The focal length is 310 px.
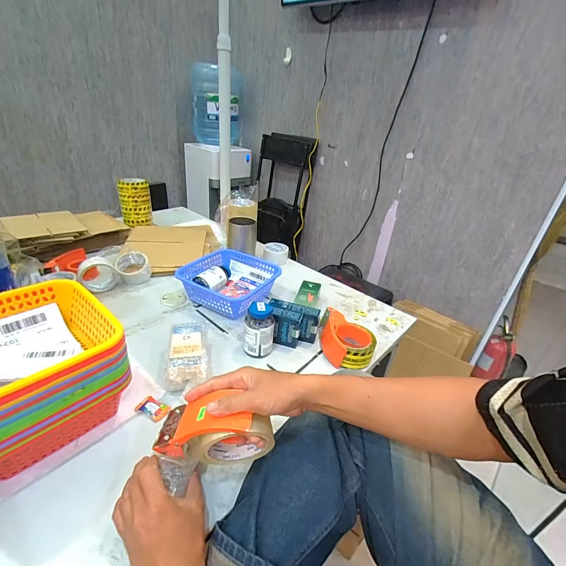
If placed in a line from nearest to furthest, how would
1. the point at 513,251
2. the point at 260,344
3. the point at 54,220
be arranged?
the point at 260,344
the point at 54,220
the point at 513,251

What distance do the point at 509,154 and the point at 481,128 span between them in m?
0.152

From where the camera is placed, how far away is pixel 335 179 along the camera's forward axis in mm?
1628

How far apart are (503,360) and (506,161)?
2.782ft

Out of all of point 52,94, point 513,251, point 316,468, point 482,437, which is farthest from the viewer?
point 52,94

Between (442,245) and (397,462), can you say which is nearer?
(397,462)

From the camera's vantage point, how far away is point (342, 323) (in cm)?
72.4

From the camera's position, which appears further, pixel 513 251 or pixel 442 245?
pixel 442 245

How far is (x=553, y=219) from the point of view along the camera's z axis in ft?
3.722

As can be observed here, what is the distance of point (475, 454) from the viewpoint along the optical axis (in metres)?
0.372

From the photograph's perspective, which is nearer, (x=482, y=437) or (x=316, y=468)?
(x=482, y=437)

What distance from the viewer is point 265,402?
38.5 centimetres

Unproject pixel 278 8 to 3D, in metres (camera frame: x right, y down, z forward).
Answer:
(-0.021, -1.281, 1.454)

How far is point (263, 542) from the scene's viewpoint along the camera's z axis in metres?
0.365

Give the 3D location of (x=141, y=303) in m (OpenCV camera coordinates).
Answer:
(-0.375, 0.054, 0.822)

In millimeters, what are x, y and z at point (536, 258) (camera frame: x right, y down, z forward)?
(1002, -96, 1231)

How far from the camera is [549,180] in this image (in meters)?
1.111

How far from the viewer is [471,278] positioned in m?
1.363

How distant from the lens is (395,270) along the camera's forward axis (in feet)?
5.229

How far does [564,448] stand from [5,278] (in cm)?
79.1

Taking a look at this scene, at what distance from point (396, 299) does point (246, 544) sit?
140.5 centimetres

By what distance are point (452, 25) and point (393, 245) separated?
0.886m

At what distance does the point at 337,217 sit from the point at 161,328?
1.268 meters
